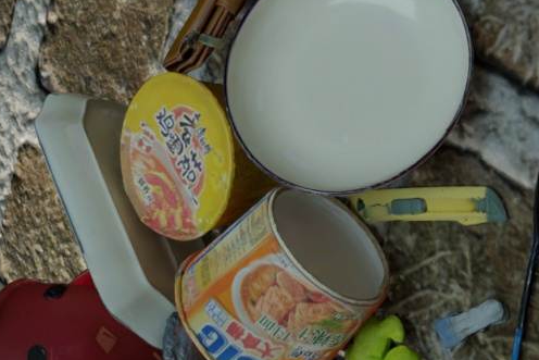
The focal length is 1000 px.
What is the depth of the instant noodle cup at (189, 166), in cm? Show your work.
Endpoints: (142, 85), (226, 226)
Real size ≈ 14.0 cm
Apparent size = √((226 − 142)² + (226 − 85)²) = 164 px
Depth = focal length × real size / apparent size = 1000 × 14.0 / 164 = 85.4 cm
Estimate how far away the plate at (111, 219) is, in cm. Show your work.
Endpoints: (48, 95), (173, 313)
Real size ≈ 22.8 cm
Apparent size = √((173 − 48)² + (313 − 95)²) = 251 px
Depth = focal length × real size / apparent size = 1000 × 22.8 / 251 = 90.8 cm
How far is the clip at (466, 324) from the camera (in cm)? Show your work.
Endpoints: (438, 337), (504, 305)
Real size ≈ 5.6 cm
Apparent size = √((504 − 438)² + (337 − 305)²) = 73 px
Depth = focal length × real size / apparent size = 1000 × 5.6 / 73 = 76.7 cm
